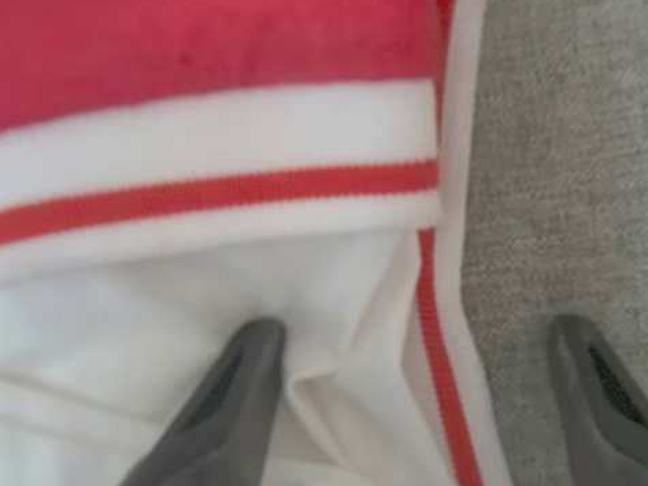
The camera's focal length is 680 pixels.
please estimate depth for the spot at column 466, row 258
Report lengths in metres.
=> 0.095 m
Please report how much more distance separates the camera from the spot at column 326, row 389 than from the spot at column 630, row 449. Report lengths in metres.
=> 0.027 m
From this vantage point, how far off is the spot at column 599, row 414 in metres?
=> 0.078 m
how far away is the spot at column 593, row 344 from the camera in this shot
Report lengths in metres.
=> 0.086 m
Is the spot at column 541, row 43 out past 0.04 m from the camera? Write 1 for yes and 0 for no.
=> 1
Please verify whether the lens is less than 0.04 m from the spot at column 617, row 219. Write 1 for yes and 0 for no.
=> 0
